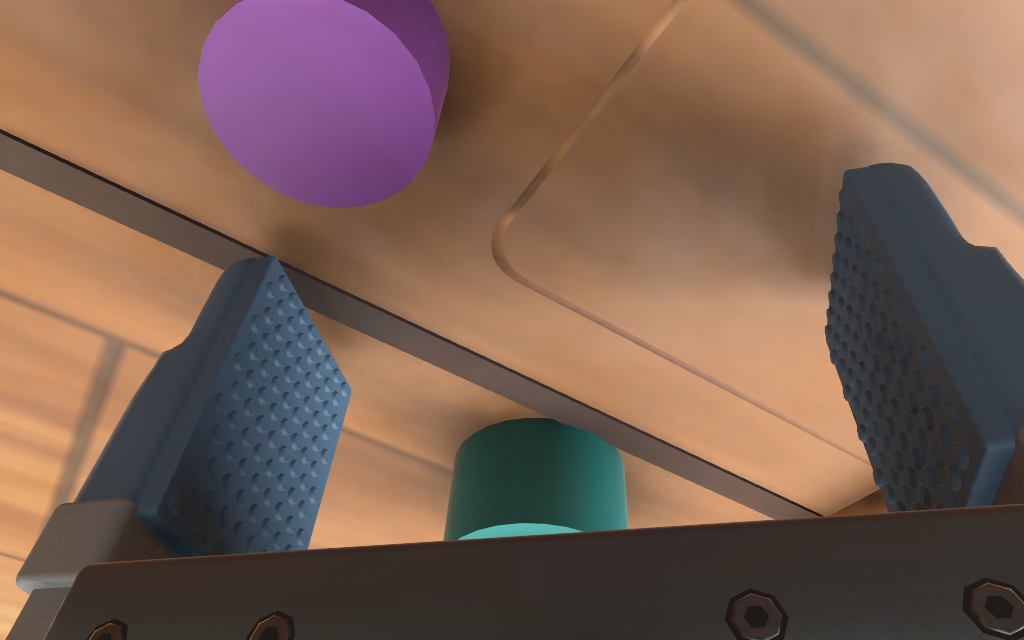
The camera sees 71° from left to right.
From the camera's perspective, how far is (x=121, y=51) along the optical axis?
0.369ft

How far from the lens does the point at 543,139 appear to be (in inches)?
4.69

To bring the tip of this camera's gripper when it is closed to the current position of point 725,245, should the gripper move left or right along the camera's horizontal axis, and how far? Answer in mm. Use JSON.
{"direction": "right", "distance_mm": 31}

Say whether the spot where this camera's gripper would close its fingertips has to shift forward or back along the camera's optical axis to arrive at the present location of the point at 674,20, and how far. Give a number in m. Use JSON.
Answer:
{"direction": "back", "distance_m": 0.026}

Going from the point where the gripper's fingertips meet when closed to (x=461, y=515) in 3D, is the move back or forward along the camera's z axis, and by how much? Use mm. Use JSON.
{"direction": "forward", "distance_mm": 29}

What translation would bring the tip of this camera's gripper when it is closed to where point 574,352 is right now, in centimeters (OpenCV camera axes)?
(0.5, 1.1, 2.3)

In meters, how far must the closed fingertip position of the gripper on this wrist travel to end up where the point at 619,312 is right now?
0.020

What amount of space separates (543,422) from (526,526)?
27 mm

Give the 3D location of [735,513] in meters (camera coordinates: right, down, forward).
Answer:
(0.061, 0.052, 0.194)

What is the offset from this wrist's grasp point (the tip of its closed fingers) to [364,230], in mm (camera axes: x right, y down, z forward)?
(-36, -13, 3)

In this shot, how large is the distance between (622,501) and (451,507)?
40 millimetres

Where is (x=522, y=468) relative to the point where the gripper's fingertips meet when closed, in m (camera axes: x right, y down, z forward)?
(-0.006, 0.037, 0.029)

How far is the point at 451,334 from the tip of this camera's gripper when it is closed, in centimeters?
3.1

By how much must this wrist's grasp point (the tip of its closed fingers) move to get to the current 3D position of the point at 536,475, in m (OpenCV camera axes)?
(-0.003, 0.039, 0.028)

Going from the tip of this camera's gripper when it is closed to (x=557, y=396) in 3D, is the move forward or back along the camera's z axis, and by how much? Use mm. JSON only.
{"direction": "forward", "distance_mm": 32}

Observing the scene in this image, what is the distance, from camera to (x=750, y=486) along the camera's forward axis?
7.21 inches

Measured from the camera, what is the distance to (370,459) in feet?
0.610

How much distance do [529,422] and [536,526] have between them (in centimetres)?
2.7

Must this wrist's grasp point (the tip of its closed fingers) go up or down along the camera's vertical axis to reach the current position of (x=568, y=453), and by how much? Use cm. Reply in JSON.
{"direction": "down", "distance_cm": 3.5}

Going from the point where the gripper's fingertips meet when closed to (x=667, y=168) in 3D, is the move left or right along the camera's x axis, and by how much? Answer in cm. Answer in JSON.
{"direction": "right", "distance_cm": 1.8}
